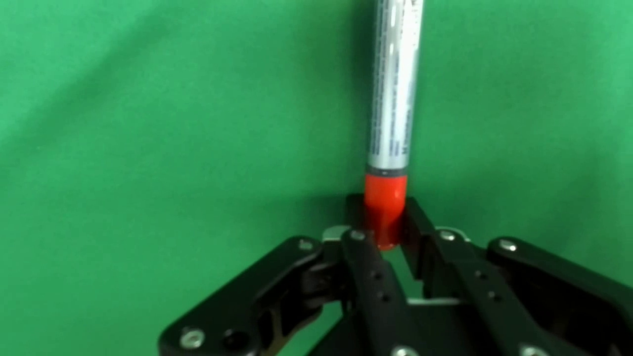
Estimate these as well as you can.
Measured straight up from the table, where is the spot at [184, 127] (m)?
Its height is 0.000 metres.
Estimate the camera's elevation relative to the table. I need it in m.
It's 0.152 metres up.
